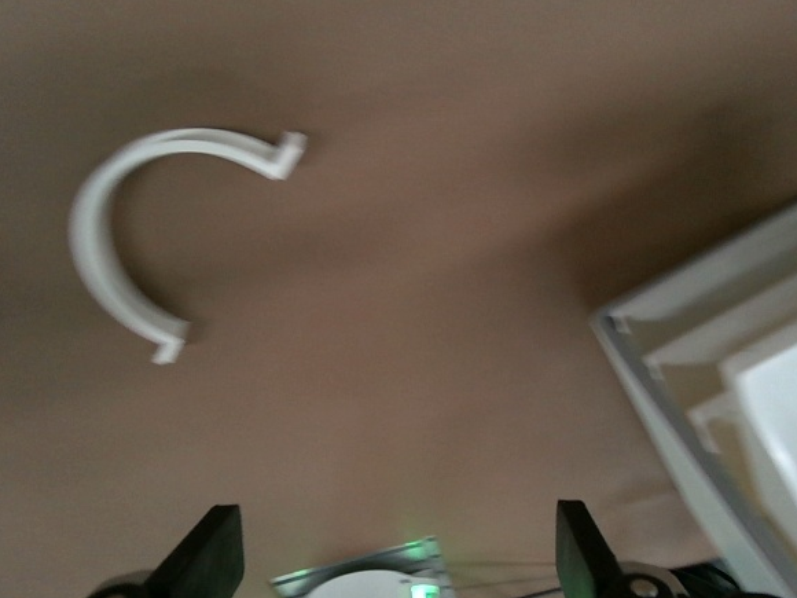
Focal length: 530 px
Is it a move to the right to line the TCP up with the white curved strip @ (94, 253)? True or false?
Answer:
false
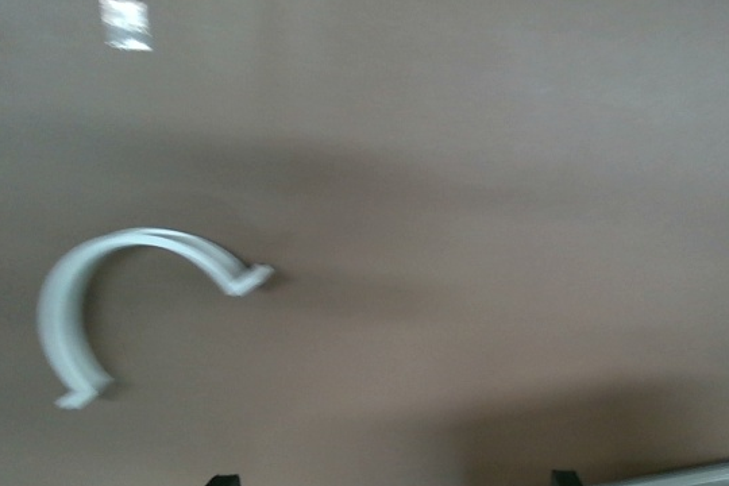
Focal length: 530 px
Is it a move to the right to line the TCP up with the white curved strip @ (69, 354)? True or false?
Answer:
false
